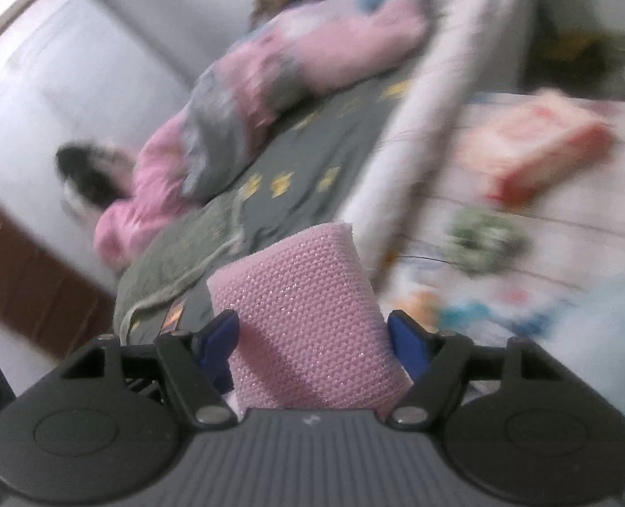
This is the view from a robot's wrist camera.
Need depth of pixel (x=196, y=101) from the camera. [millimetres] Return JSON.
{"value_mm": 910}
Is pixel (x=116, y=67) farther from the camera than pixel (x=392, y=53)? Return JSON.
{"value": true}
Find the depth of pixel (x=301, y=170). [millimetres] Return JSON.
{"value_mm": 697}
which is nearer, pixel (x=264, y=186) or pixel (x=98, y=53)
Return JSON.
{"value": "pixel (x=264, y=186)"}
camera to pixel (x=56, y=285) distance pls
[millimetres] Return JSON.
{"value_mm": 2082}
